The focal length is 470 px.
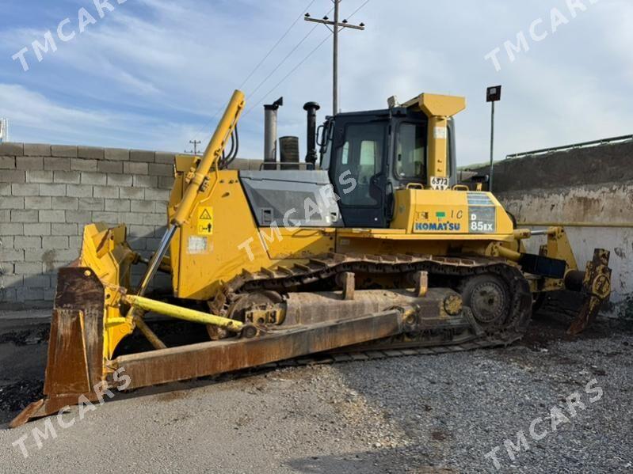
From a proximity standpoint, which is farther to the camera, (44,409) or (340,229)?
(340,229)

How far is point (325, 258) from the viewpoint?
17.5ft

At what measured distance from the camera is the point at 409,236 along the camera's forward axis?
17.6ft

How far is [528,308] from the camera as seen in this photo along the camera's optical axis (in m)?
5.84

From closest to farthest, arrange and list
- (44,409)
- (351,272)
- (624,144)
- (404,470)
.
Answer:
(404,470) → (44,409) → (351,272) → (624,144)

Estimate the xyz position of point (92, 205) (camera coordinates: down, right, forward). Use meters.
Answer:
(-0.52, -3.66, 7.61)

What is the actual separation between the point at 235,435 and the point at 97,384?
1.22m

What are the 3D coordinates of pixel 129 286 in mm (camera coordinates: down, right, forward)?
(640, -2436, 6078)

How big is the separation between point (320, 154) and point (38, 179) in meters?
4.64

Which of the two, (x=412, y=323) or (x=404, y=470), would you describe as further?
(x=412, y=323)

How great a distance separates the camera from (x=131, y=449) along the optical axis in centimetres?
332

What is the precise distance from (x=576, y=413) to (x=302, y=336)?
2.48m

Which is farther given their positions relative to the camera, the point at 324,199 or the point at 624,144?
the point at 624,144

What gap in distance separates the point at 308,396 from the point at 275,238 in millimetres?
1930

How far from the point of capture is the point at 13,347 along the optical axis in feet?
19.4

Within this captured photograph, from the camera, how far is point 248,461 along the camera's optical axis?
3.12m

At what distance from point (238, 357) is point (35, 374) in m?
2.37

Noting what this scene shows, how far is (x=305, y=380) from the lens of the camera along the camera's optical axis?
15.2ft

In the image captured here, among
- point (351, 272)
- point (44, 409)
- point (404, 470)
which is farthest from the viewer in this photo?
point (351, 272)

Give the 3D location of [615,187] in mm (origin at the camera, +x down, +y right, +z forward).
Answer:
(-757, 4616, 7191)

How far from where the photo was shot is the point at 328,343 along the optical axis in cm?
480

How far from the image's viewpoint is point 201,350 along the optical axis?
4.23 meters

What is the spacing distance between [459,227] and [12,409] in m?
4.90
